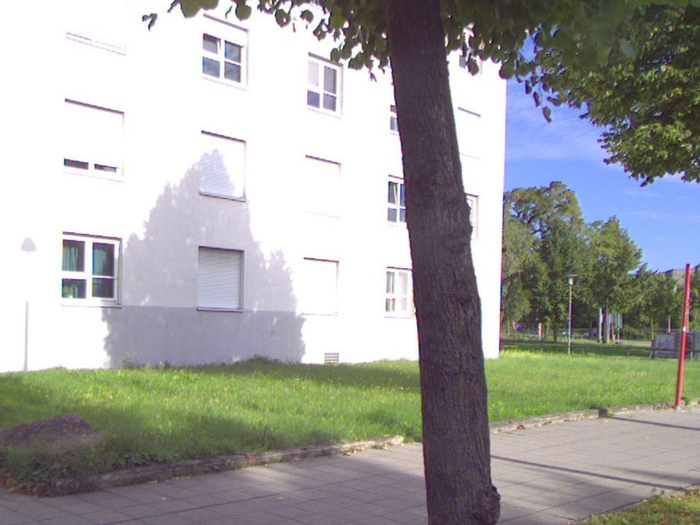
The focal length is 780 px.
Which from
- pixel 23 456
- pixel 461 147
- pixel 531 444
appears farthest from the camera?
pixel 531 444

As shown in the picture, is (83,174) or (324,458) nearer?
(324,458)

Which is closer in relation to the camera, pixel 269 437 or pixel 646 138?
pixel 269 437

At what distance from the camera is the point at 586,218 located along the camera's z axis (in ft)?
241

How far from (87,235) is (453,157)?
45.2 ft

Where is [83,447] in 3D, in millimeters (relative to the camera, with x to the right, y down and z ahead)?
(-2149, 1435, 5946)

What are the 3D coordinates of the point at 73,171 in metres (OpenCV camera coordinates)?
(-5.77, -1.88, 15.77)

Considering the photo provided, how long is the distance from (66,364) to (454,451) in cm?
970

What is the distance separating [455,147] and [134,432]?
484cm

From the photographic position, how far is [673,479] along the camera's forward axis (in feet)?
25.8

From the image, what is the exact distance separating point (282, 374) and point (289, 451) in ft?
25.8

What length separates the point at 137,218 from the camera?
17.0 m

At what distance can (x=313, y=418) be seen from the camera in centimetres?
954

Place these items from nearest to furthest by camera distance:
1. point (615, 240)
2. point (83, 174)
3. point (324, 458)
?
point (324, 458), point (83, 174), point (615, 240)

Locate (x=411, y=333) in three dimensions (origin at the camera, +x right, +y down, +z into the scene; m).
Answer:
(1.80, 2.17, 25.04)

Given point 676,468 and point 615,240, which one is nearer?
point 676,468

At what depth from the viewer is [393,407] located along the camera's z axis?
35.3 feet

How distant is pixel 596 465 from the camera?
840 cm

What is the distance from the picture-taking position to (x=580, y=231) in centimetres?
6471

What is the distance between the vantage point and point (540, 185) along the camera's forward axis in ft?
238

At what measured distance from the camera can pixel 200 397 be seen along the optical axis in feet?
37.4

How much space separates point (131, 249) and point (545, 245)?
52886 mm

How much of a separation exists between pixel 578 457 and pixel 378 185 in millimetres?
15889
